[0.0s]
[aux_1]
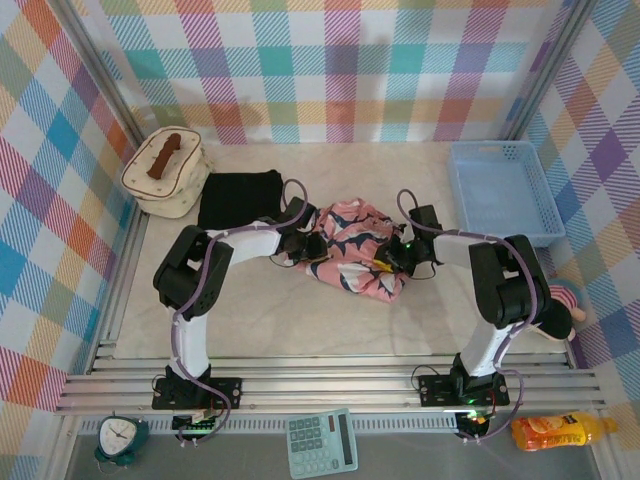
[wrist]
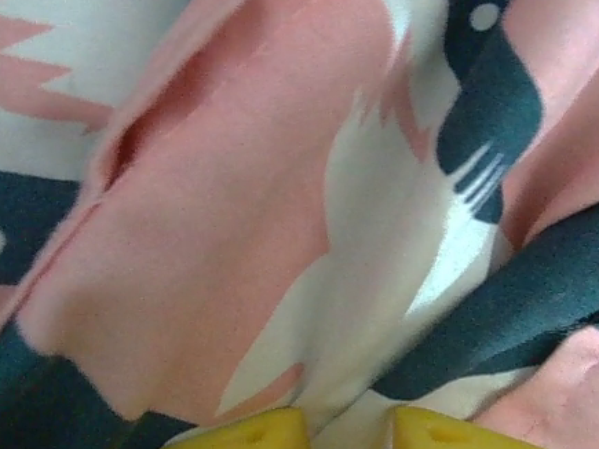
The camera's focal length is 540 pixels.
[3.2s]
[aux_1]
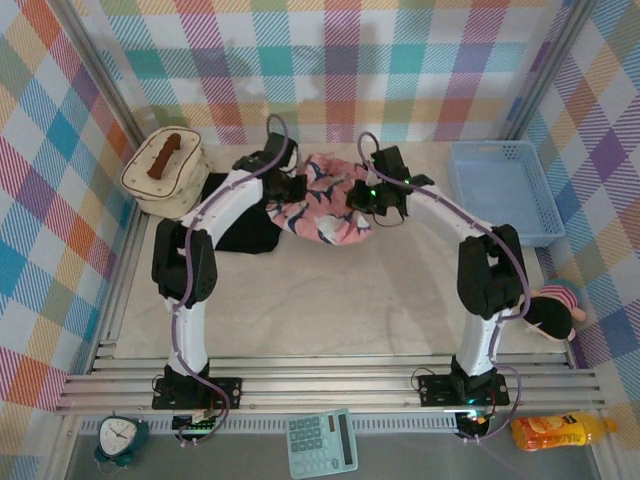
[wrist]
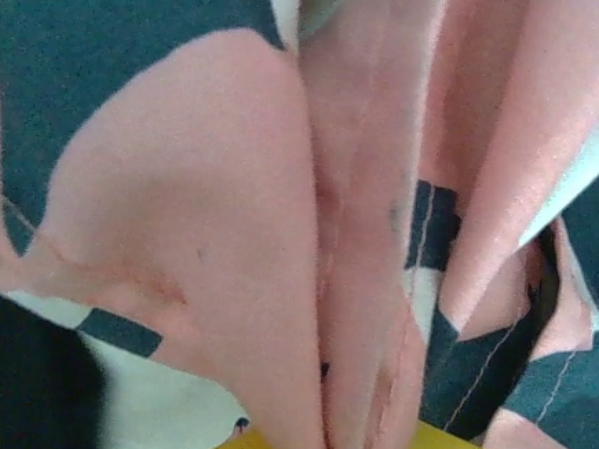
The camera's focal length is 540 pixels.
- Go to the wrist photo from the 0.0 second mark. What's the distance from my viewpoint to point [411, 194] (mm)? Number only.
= 75
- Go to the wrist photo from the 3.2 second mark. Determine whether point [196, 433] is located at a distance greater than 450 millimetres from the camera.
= No
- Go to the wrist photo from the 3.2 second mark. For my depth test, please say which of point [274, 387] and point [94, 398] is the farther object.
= point [94, 398]
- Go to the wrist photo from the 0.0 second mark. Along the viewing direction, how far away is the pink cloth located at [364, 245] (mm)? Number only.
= 77
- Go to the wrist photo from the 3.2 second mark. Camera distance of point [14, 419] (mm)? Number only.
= 179
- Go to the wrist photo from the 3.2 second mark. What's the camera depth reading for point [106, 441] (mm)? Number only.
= 195
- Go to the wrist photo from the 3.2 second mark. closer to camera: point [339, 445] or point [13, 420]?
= point [339, 445]
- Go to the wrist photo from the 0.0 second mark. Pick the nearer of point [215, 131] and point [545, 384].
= point [215, 131]
